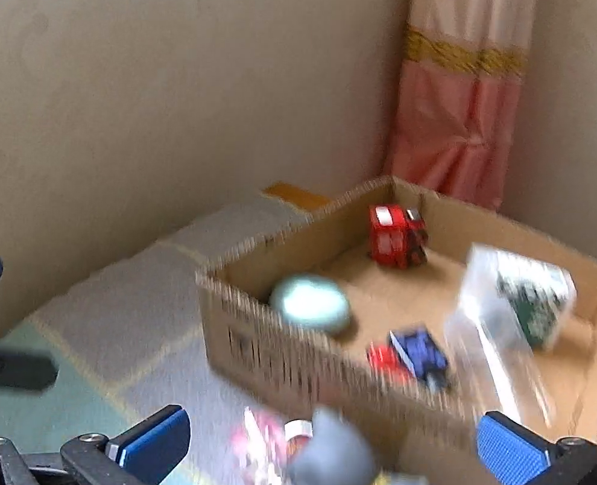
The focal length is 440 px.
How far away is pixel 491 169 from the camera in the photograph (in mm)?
855

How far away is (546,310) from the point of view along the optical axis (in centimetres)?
29.1

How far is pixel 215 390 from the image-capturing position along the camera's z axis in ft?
0.959

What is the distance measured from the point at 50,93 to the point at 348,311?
1.085 ft

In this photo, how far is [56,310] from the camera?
13.69 inches

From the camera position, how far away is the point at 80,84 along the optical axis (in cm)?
37.8

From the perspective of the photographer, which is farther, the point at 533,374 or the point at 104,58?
the point at 104,58

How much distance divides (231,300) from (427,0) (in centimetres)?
69.3

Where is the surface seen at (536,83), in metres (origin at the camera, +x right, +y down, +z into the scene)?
(0.553, -0.401, 0.919)

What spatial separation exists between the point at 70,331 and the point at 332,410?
8.94 inches

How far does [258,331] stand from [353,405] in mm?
68

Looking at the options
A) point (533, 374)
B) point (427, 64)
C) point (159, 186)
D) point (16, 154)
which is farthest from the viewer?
point (427, 64)

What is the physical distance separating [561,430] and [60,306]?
1.337ft

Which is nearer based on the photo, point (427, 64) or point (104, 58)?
point (104, 58)

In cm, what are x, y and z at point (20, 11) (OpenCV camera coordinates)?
(-24.0, -20.8, 29.5)

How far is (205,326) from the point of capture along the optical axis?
0.946 ft

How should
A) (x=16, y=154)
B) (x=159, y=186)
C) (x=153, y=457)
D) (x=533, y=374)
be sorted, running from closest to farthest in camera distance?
(x=153, y=457) < (x=533, y=374) < (x=16, y=154) < (x=159, y=186)

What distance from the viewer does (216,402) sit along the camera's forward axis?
28.5 cm

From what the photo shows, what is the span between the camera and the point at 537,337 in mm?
303

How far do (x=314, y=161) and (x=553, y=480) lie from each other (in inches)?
28.34

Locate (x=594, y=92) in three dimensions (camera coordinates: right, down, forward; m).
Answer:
(0.667, -0.377, 0.836)

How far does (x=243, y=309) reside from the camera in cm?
25.5

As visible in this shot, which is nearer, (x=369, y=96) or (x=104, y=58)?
(x=104, y=58)
